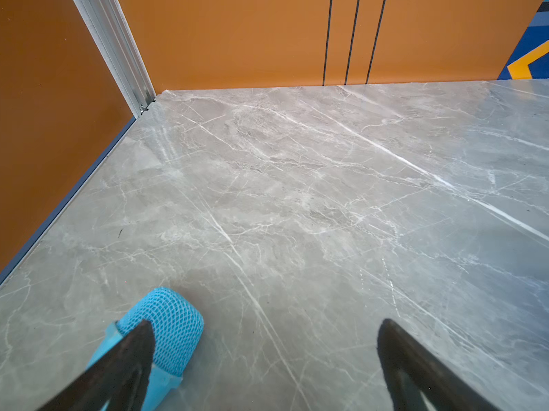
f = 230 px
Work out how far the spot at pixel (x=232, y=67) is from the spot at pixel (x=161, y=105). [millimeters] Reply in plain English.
The distance separating the spot at pixel (x=232, y=67) and the spot at pixel (x=161, y=105) is roughly 136 mm.
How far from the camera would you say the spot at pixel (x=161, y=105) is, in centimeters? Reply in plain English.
The spot at pixel (x=161, y=105) lies at roughly 37.1 cm from the camera.
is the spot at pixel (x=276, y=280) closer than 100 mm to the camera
no
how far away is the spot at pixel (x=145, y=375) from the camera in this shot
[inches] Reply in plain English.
From the viewpoint of this photo, the spot at pixel (x=145, y=375) is 3.4 in away.
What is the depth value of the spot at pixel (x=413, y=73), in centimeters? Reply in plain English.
The camera sees the spot at pixel (x=413, y=73) at a depth of 38.8 cm.
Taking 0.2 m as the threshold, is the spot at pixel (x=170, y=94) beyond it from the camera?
yes
